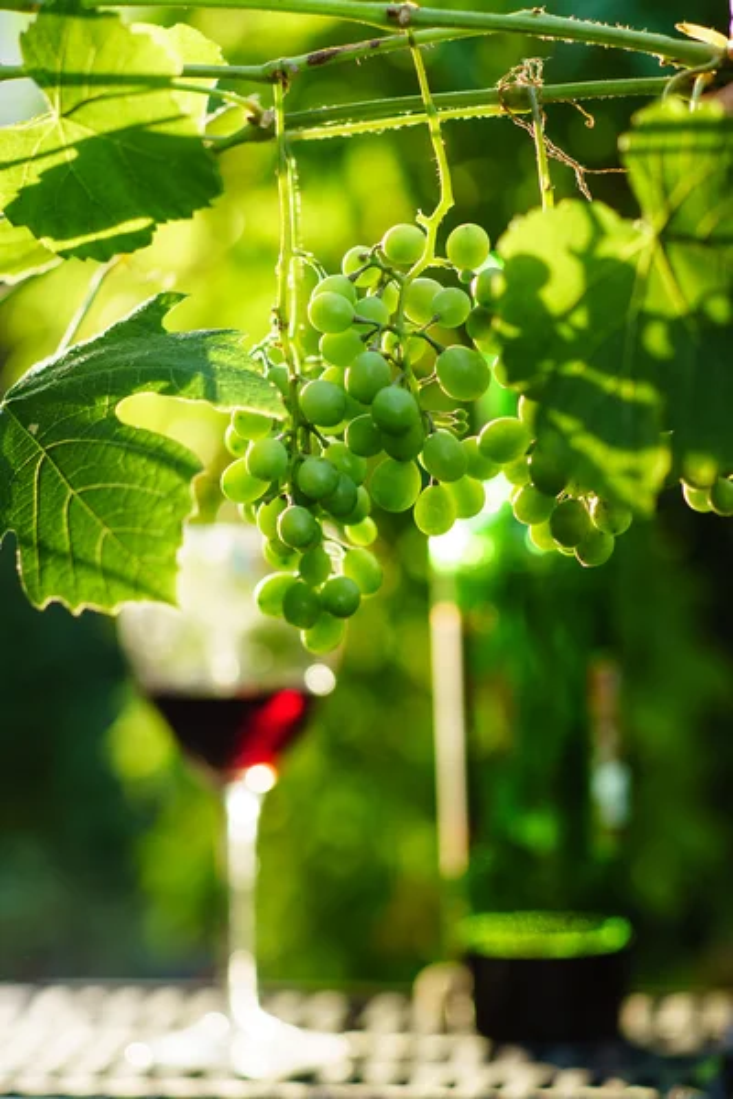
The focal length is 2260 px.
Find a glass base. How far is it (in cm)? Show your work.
Location: (240, 1048)
Endpoints: (127, 1048), (347, 1048)
Span in the image = 347 - 127 = 220 px
Real span ≈ 8.3 cm
Distance = focal length * real span / span in the image = 2260 * 8.3 / 220 = 85.3 cm
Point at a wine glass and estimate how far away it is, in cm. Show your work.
Location: (240, 744)
Endpoints: (213, 524), (246, 1074)
Span in the image = sqrt((246 - 213)^2 + (1074 - 524)^2) = 551 px
Real span ≈ 24.6 cm
Distance = focal length * real span / span in the image = 2260 * 24.6 / 551 = 100.9 cm
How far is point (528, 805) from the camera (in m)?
1.018
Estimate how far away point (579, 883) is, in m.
1.004
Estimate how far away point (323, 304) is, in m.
0.492
